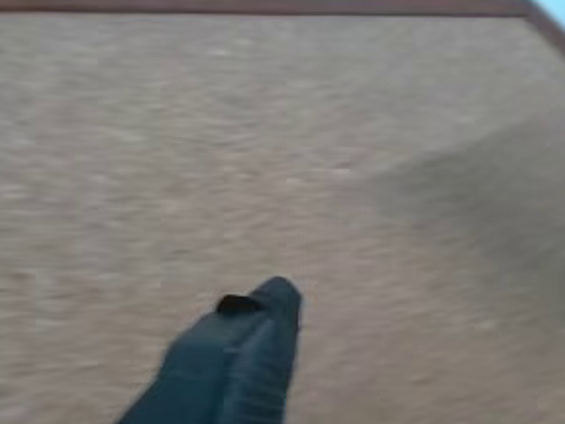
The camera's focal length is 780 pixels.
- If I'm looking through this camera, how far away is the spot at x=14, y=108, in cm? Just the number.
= 21.0
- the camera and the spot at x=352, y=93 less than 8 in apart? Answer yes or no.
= No.
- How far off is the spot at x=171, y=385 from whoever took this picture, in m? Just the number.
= 0.075
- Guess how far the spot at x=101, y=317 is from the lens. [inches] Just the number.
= 6.7
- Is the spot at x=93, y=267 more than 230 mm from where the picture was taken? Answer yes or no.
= No.
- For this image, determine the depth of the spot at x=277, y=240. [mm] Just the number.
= 206
